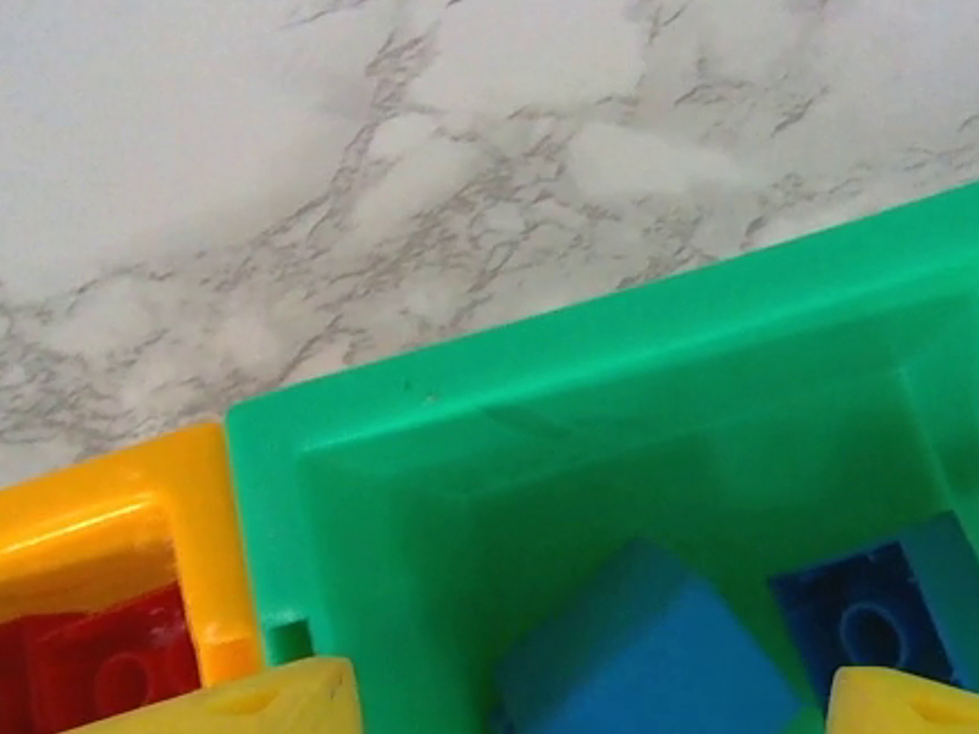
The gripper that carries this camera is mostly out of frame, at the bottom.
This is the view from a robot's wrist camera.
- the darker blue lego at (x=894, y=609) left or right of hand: Right.
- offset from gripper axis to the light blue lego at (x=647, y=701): 0.8 centimeters to the right and 2.9 centimeters down.
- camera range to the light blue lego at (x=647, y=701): 13.3 centimeters.
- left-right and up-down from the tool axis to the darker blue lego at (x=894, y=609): 5.1 centimeters to the right and 2.9 centimeters down.
